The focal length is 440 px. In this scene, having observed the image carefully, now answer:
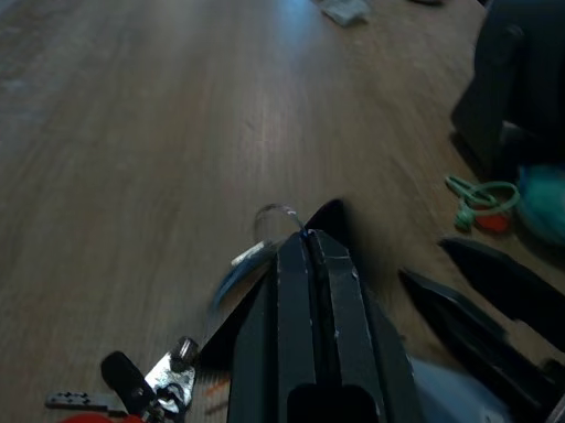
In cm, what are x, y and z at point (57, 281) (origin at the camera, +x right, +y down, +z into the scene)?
(-12.2, 3.8, 23.9)

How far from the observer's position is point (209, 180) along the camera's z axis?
0.313m

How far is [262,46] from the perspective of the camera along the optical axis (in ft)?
1.576

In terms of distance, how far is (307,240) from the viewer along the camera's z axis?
101 mm

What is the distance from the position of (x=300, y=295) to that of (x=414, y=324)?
17.4 centimetres

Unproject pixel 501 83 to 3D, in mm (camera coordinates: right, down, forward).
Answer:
(165, -97, 330)

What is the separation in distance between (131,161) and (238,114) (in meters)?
0.105

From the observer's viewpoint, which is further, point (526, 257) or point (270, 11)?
point (270, 11)

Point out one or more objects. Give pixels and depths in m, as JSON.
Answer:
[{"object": "keys", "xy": [157, 393], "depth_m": 0.205}]

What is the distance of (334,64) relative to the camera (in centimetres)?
46.8

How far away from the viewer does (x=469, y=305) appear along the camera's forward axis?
23.8 cm

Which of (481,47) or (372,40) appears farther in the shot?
(372,40)

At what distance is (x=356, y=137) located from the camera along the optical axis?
1.222 ft

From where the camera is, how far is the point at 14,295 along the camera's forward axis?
22.9cm

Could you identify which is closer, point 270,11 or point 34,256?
point 34,256

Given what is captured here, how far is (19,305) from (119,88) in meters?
0.229

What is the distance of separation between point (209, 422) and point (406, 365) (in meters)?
0.152

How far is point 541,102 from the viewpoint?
30.7 centimetres
